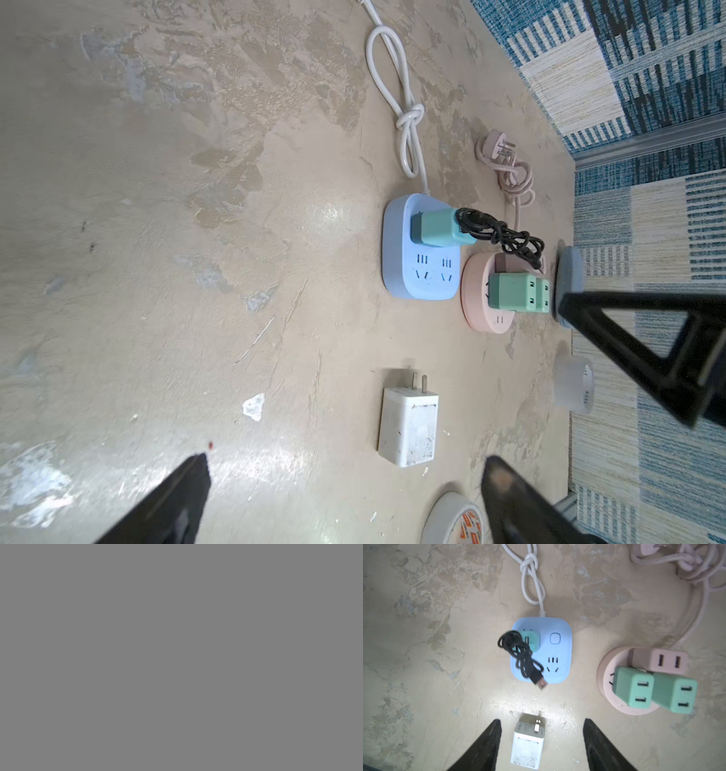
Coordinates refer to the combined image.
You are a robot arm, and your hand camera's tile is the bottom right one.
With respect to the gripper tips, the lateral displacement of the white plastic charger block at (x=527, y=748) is 0.025 m to the left.
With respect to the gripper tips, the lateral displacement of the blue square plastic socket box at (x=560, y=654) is 0.031 m to the right.
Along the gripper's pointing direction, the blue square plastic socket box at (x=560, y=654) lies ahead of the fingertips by 0.118 m.
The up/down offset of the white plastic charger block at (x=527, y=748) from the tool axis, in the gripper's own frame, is 0.143 m down.
